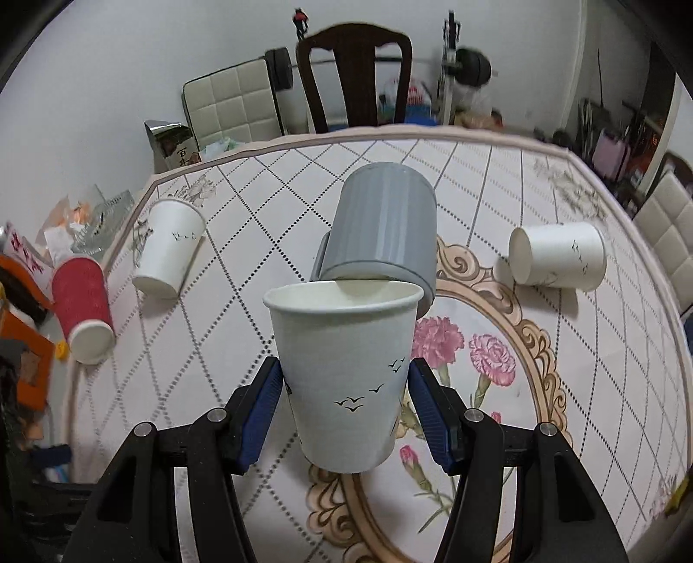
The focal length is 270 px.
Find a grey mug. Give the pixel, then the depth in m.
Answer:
(381,230), 0.128 m

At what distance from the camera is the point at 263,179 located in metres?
0.284

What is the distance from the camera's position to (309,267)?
20.7 centimetres

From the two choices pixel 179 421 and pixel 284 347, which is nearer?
pixel 284 347

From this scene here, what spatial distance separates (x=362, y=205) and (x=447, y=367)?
113 millimetres

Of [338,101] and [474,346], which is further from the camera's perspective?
[338,101]

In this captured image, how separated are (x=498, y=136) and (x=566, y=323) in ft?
1.149

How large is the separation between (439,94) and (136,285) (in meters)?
2.134

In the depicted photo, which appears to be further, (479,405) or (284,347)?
(479,405)

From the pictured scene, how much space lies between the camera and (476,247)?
0.690 ft

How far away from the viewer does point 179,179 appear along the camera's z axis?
31.8 cm

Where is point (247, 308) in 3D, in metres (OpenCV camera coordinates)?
(-0.072, 0.011, 0.191)

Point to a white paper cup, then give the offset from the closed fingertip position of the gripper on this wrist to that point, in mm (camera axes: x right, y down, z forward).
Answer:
[344, 368], offset (-1, -12, -42)

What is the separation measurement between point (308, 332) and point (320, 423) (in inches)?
1.58

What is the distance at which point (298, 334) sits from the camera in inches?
3.45

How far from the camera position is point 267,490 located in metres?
0.123

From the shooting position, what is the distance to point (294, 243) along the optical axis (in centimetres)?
22.3

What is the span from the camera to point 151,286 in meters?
0.187

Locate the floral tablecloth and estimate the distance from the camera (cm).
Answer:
(520, 390), 14.4 cm

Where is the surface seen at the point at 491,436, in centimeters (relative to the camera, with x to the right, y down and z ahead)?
(4.2, 4.1, 6.0)
